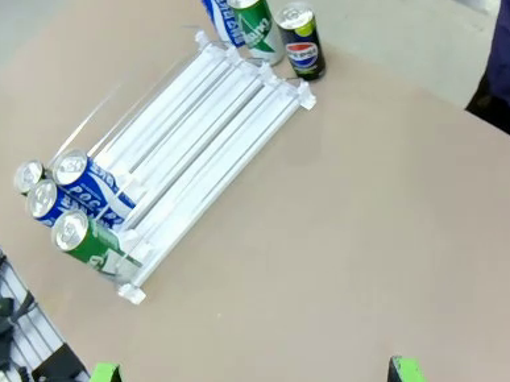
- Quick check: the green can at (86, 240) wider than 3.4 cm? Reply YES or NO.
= YES.
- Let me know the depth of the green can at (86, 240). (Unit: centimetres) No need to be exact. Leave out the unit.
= 52
